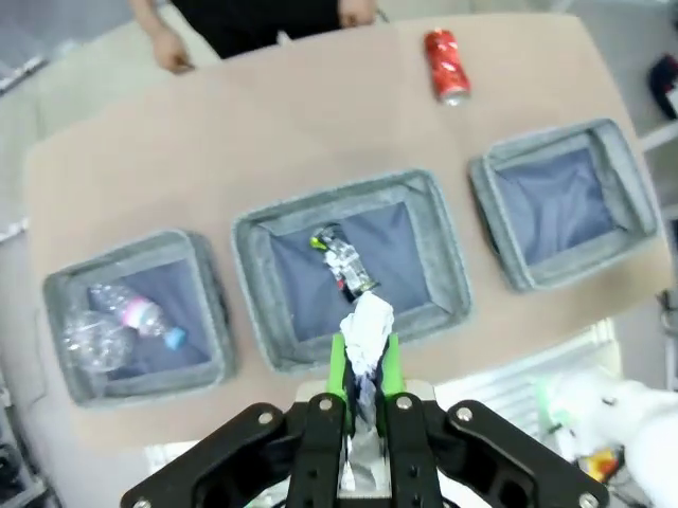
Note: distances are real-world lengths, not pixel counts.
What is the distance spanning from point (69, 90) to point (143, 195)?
1618mm

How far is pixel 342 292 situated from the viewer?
54.6 centimetres

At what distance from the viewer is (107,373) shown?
0.540m

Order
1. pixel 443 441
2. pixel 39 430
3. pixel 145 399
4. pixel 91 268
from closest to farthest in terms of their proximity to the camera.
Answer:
pixel 443 441 → pixel 145 399 → pixel 91 268 → pixel 39 430

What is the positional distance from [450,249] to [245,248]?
27.9 centimetres

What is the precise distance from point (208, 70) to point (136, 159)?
194mm

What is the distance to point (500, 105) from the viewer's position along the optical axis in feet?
1.896

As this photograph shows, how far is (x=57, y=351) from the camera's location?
1.530 feet

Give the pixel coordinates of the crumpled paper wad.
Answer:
(366, 320)

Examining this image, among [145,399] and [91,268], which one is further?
[91,268]

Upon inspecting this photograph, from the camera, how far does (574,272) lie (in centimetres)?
50.6

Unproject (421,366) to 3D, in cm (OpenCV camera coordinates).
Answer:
(11.6, 15.9, 55.4)

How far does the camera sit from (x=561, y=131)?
0.515 metres

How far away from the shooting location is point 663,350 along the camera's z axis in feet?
4.703

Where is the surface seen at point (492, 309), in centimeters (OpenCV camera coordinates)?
(22.9, 7.5, 56.0)

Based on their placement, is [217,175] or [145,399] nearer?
[145,399]

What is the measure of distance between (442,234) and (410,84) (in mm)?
259

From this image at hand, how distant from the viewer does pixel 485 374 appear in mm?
691
